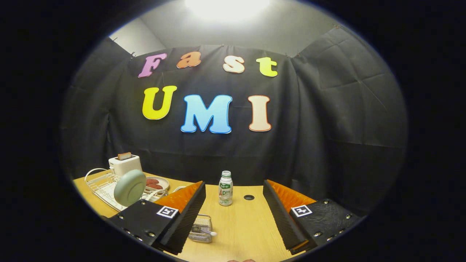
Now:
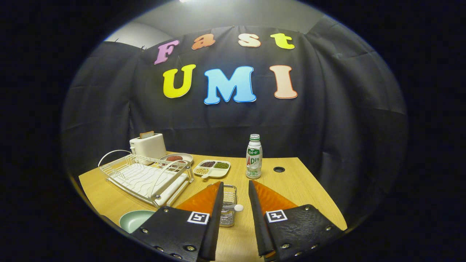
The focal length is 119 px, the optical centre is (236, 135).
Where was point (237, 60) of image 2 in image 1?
[218, 86]
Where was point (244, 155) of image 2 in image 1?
[216, 184]
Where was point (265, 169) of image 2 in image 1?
[236, 197]
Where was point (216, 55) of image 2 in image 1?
[199, 78]
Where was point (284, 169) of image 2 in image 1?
[253, 197]
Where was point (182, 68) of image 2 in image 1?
[164, 88]
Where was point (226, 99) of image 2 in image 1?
[202, 129]
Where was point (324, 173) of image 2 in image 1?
hidden
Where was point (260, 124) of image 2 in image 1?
[233, 155]
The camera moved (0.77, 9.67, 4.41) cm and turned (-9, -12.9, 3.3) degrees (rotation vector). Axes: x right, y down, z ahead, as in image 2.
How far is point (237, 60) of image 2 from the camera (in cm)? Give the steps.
Same point in image 1: (218, 86)
Lens distortion: too large to triangulate
Estimated depth ≈ 68.4 cm
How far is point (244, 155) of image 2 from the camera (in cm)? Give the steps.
Same point in image 1: (216, 184)
Lens distortion: too large to triangulate
Estimated depth ≈ 79.4 cm
